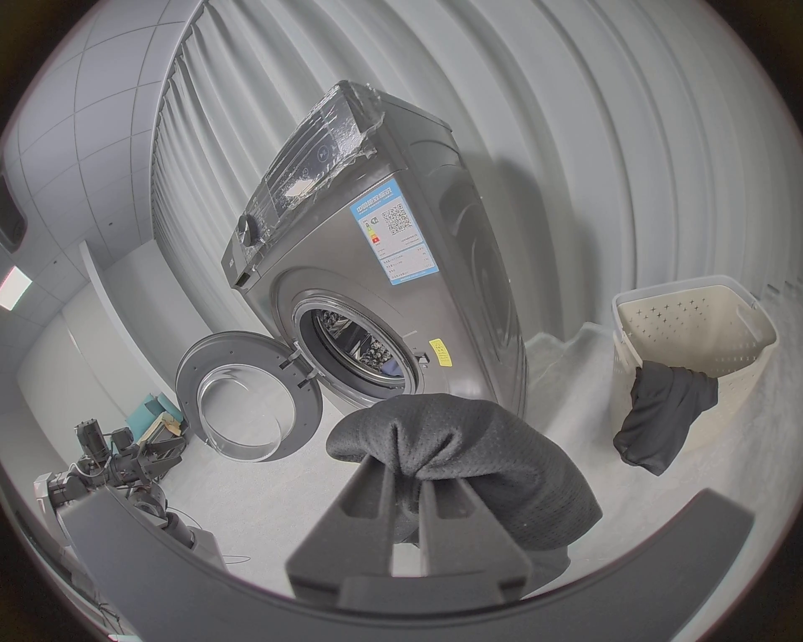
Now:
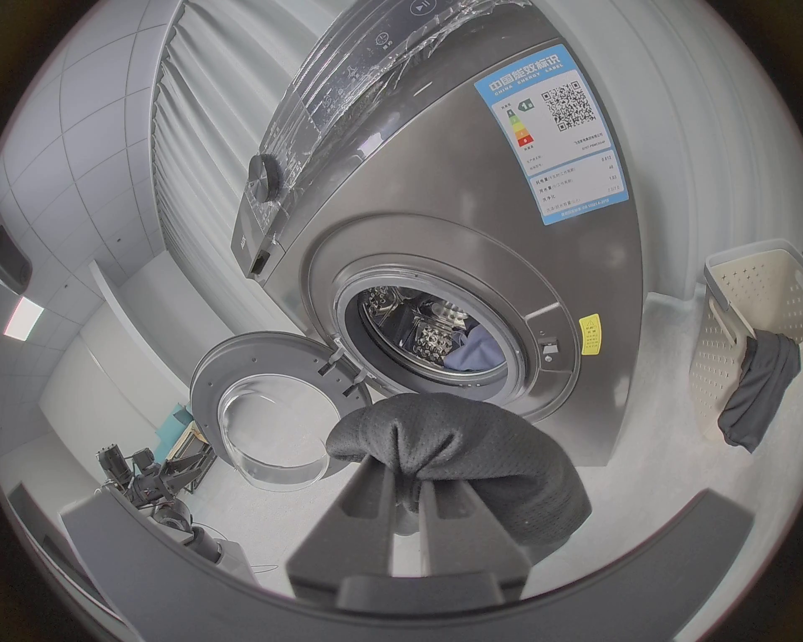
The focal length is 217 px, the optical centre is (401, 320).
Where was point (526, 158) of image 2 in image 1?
[377, 249]
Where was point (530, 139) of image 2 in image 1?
[378, 239]
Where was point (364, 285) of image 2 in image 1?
[312, 306]
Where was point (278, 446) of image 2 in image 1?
[244, 425]
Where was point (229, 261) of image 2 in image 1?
[214, 260]
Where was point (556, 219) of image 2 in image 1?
[398, 282]
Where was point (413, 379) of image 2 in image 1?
[354, 379]
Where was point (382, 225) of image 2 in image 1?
[317, 273]
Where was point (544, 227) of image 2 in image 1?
[393, 286]
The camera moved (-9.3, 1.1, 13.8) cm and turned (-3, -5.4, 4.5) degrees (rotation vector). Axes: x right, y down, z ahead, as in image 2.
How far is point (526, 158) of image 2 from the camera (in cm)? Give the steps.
In image 1: (377, 249)
Lens distortion: too large to triangulate
Depth ≈ 11.0 cm
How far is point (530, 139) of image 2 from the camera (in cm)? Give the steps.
In image 1: (378, 239)
Lens distortion: too large to triangulate
Depth ≈ 10.1 cm
